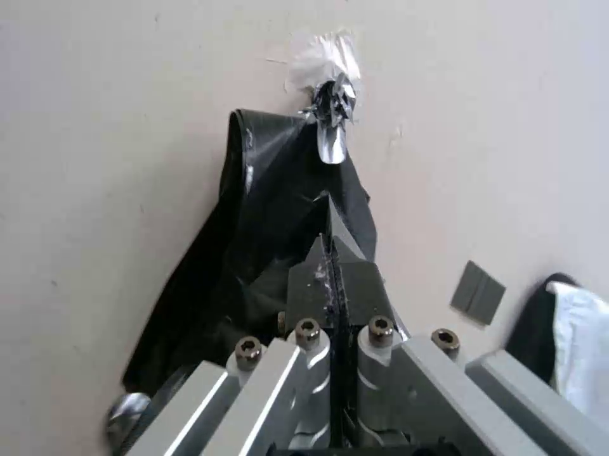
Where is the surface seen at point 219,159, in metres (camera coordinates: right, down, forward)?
(-0.088, -0.057, 0.326)

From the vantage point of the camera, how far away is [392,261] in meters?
0.474

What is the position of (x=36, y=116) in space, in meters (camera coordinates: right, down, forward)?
(-0.227, -0.074, 0.259)

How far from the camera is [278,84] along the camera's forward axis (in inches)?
12.59

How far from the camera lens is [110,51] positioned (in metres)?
0.261

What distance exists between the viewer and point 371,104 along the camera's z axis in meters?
0.371

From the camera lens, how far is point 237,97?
309mm

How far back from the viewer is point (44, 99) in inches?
10.12

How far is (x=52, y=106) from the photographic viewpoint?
0.855 feet

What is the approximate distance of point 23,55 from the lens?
0.799 ft

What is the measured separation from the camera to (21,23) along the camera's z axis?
23.7 centimetres
